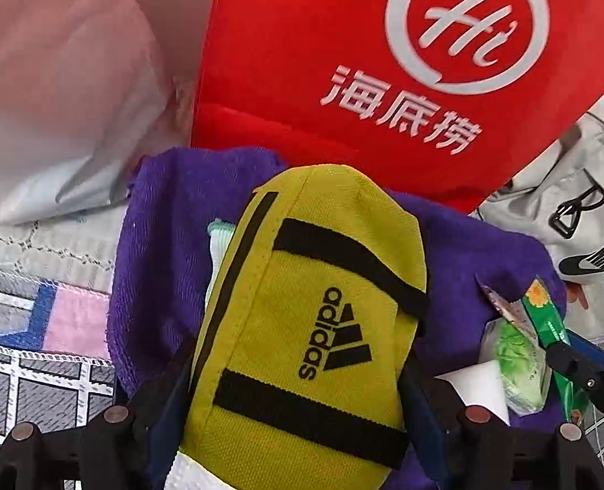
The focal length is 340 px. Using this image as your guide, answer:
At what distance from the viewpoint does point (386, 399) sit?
0.09 m

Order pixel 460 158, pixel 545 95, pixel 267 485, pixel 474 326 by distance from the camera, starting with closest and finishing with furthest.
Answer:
pixel 267 485
pixel 545 95
pixel 460 158
pixel 474 326

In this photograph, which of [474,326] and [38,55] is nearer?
[38,55]

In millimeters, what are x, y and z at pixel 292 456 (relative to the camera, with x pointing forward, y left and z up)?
(78, 2, -55)

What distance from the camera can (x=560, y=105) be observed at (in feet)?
0.50

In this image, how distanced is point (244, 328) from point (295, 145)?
14.1 centimetres

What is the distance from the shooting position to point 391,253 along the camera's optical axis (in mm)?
102

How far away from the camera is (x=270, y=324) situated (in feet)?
0.29

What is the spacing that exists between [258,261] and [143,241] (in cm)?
8.3

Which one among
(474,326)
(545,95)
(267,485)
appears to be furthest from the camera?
(474,326)

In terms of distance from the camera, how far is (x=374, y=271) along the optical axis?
0.319ft

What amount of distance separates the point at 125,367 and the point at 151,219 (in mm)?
71

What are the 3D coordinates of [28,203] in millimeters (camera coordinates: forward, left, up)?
(132, 137, 23)

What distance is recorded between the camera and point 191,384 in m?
0.09

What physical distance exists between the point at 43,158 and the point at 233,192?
0.10 metres

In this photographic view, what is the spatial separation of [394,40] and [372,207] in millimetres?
93

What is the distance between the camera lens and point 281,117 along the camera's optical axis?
18.5 cm

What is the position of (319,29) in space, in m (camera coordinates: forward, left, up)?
(0.135, -0.008, 0.099)

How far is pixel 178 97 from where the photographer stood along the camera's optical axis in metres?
0.20

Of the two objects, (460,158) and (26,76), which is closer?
(26,76)

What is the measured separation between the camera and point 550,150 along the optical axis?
0.757ft

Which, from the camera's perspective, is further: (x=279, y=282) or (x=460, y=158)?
(x=460, y=158)

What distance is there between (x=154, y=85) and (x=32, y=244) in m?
0.11
